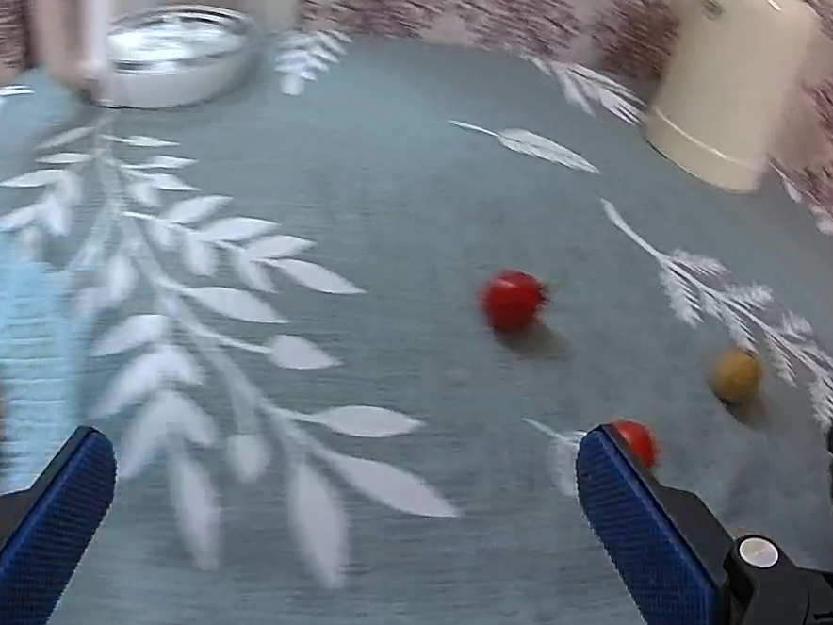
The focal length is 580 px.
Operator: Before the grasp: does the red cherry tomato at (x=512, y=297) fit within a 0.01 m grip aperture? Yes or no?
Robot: no
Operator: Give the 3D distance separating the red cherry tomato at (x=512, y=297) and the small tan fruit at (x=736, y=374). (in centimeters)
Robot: 12.6
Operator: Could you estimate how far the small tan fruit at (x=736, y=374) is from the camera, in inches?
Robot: 9.3
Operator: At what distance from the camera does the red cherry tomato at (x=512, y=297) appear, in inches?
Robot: 10.4
